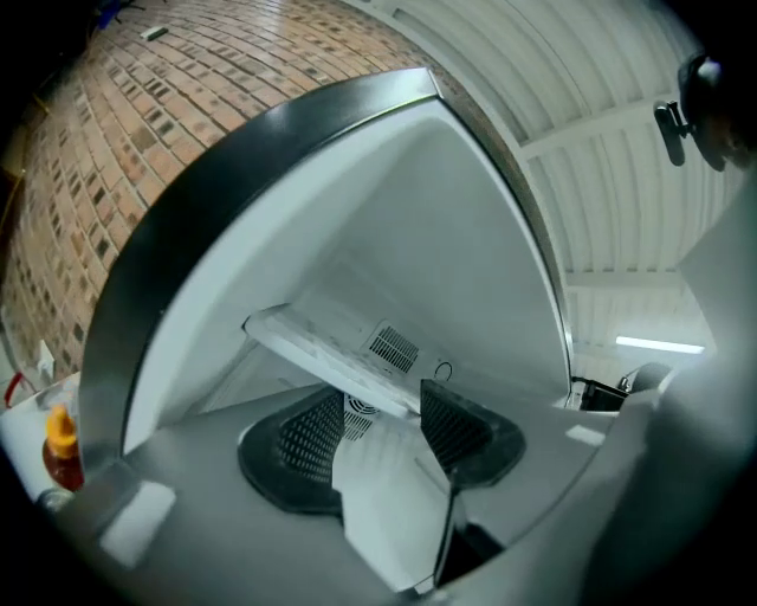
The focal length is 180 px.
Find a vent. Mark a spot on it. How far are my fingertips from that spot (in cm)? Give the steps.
Where the fingertips would meet: at (393, 381), depth ≈ 11.0 cm
Vent: at (390, 346), depth ≈ 28.2 cm
Forward = object depth - fingertip depth = 28.2 - 11.0 = 17.2 cm
Right of the fingertips ≈ 0.8 cm
Down from the fingertips ≈ 2.2 cm
Total distance = √(forward² + right² + down²) = √(17.2² + 0.8² + 2.2²) = 17.4 cm
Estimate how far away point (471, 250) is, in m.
0.11
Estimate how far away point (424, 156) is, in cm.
7.3
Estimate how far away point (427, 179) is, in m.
0.08
